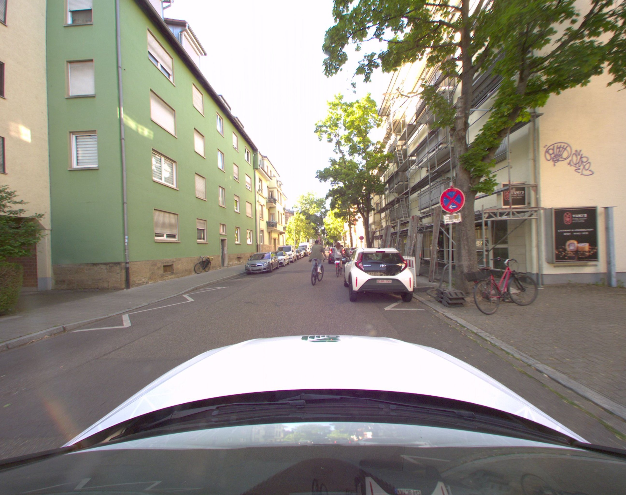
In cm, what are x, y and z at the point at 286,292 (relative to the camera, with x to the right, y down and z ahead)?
(-109, 161, 829)

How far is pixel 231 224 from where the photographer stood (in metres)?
20.7

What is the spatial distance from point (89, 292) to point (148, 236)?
3.09 m

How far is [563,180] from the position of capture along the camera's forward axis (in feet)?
23.3

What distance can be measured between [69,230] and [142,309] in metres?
6.28

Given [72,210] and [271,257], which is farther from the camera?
[271,257]

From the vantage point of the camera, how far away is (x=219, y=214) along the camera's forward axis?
18560mm

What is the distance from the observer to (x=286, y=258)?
2205 cm

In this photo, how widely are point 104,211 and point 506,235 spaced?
15.3m

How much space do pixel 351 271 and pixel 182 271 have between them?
11316 mm

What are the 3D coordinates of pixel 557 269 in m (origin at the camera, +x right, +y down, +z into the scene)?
(7.26, 0.69, 7.10)

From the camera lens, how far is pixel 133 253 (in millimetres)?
10202

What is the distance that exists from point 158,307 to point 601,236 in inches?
532

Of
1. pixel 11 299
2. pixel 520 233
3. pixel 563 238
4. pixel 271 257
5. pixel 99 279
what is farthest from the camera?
pixel 271 257

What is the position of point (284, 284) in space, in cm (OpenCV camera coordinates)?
(-141, 162, 1017)

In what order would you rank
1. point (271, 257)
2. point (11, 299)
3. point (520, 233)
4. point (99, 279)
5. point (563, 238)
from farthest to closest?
point (271, 257), point (99, 279), point (520, 233), point (563, 238), point (11, 299)

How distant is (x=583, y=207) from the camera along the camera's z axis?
22.3ft

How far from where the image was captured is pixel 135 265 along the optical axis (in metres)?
10.2

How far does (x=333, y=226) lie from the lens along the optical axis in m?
55.8

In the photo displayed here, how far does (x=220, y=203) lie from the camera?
1970 centimetres

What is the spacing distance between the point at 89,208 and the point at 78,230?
1.05m

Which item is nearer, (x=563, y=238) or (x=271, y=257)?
(x=563, y=238)

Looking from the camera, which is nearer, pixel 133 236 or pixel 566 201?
pixel 566 201
